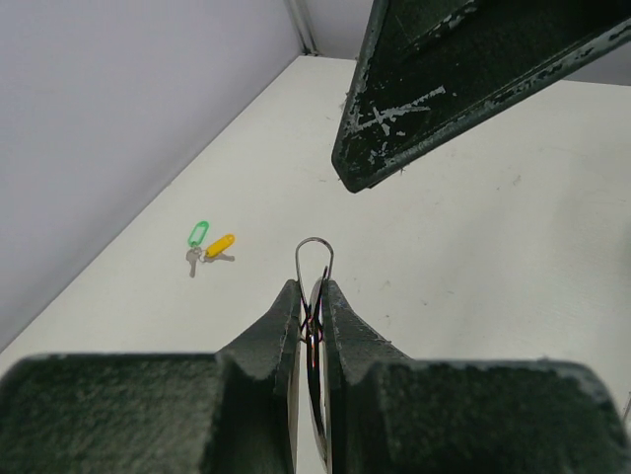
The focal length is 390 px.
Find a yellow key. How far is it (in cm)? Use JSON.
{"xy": [227, 241], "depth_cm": 56.8}
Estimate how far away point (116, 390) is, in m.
0.032
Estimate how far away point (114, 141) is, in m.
0.637
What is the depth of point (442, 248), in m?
0.452
